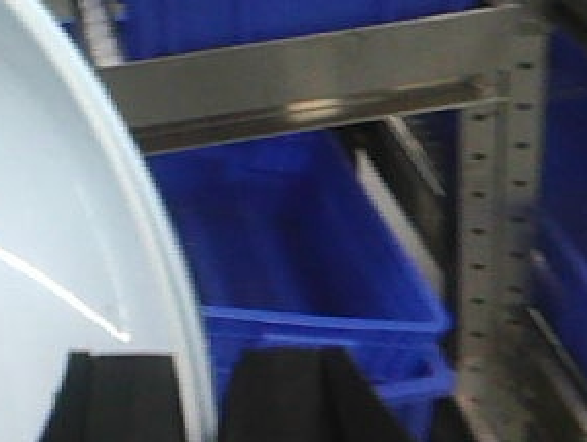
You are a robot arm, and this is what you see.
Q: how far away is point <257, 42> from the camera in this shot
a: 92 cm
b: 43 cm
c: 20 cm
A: a
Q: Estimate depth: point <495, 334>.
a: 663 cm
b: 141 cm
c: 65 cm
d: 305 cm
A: b
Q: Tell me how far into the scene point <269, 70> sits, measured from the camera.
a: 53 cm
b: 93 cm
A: b
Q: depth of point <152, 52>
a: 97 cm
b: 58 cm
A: a
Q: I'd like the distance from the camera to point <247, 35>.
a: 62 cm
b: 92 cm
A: b
